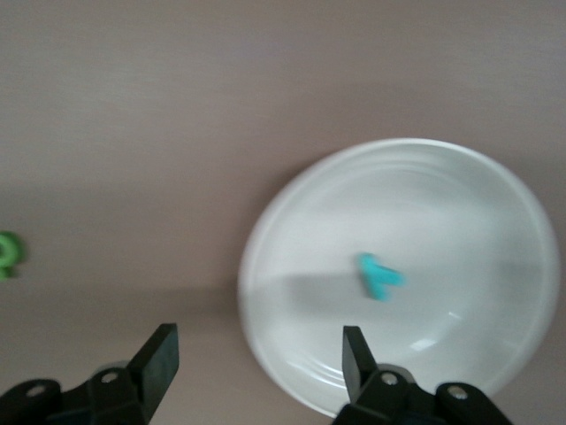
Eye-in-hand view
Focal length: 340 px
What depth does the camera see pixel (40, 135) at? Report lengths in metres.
0.222 metres or so.

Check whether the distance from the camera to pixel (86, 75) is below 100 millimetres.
No.

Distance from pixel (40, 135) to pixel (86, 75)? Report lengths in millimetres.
It's about 51 millimetres.

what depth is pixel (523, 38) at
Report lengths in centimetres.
That's 20.7 centimetres.

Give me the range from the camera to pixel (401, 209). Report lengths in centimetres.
I'd say 22.4 centimetres.

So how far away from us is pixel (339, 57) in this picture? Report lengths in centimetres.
Pixel (339, 57) sits about 21.0 centimetres away.

